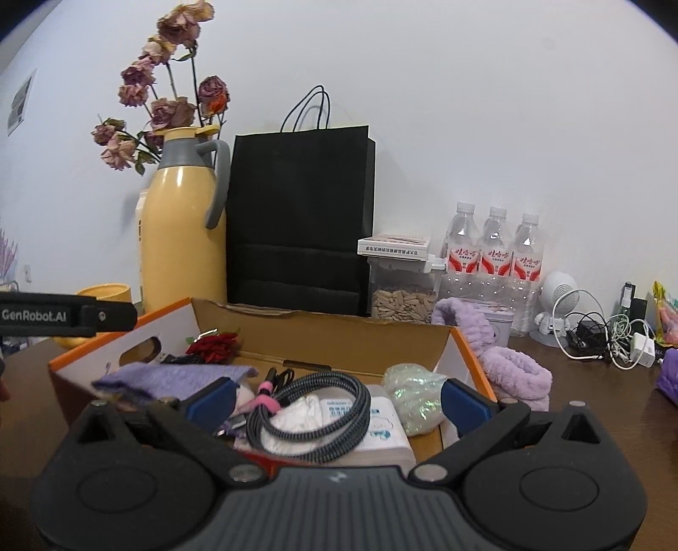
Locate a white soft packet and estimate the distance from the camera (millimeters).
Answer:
[373, 424], 205 millimeters

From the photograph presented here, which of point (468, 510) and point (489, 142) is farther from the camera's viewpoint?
point (489, 142)

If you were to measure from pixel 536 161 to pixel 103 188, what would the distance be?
1.142 meters

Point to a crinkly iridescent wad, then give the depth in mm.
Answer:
[413, 392], 239 mm

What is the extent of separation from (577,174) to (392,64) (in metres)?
0.430

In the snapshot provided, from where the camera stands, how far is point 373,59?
48.9cm

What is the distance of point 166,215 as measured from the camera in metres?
0.381

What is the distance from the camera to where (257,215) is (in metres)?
0.523

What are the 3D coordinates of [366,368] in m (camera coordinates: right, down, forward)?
(0.032, 0.073, 0.361)

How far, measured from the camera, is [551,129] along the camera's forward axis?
1.455 ft

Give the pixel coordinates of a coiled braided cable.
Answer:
(313, 406)

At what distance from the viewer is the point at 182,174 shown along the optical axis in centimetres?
38.3

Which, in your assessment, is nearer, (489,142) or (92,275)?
(489,142)

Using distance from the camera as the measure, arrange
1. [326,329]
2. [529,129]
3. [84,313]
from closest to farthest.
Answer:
[84,313], [326,329], [529,129]

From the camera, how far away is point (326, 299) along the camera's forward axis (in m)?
0.513

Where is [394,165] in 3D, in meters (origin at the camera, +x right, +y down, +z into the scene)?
(0.104, -0.263, 0.545)

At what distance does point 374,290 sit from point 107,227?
2.740 ft

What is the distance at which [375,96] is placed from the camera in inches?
20.23

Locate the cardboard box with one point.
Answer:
(322, 334)

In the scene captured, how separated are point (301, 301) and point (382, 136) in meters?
0.346

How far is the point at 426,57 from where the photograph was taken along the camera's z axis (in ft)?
1.521
